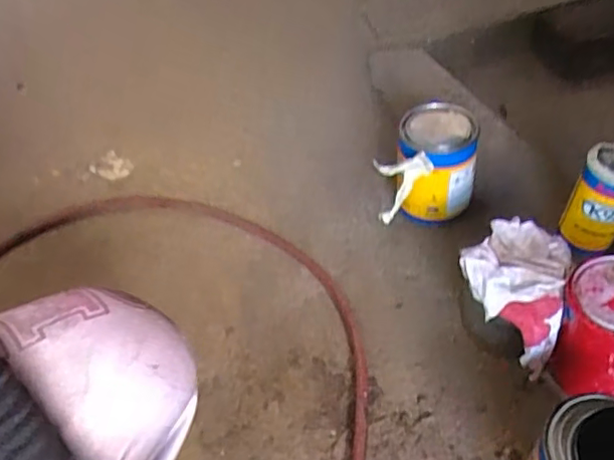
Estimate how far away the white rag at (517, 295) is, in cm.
65.5
